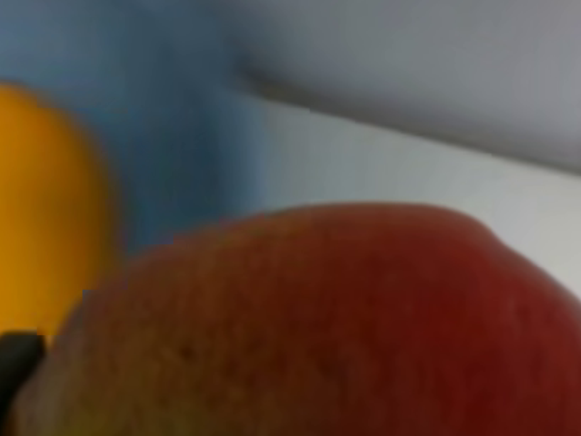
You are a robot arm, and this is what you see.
Along the camera's viewing axis, point (58, 12) is 30.8cm out.
The photo places point (78, 236) at a depth of 30.6cm.
Looking through the camera, point (7, 186) is about 31.1cm away.
The depth at point (36, 412) is 9.3cm.
Looking through the camera, point (36, 242) is about 30.5cm away.
Checking point (51, 43) against point (6, 423), the one with less depth is point (6, 423).
The Euclidean distance from point (36, 412) to point (78, 236) measures 21.9cm.
